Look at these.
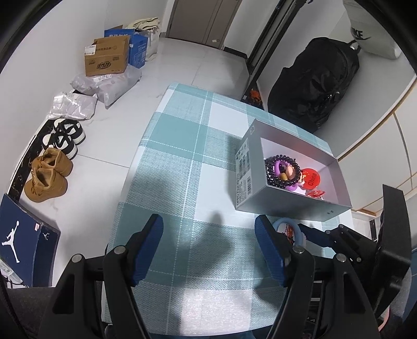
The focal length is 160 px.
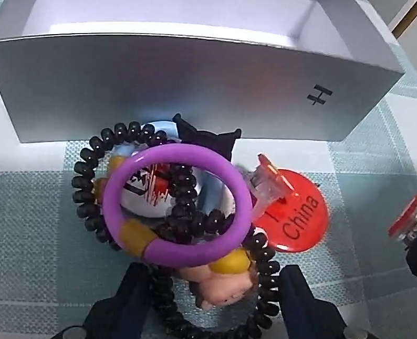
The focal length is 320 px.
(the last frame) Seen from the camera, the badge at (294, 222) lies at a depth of 142 millimeters.
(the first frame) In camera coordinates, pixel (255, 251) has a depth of 164 millimeters.
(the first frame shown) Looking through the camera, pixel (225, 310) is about 121 millimeters away.
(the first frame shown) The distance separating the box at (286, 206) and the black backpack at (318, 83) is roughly 450 millimeters.
